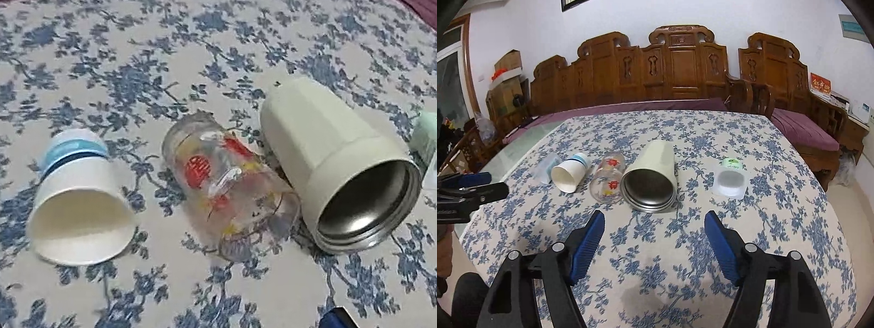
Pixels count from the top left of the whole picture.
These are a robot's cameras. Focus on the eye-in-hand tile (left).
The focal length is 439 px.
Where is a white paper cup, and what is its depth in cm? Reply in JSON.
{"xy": [81, 198], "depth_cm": 27.2}
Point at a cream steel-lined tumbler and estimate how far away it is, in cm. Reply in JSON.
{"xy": [341, 165], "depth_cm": 26.7}
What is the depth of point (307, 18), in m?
0.602
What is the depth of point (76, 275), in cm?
30.0
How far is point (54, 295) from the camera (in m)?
0.287
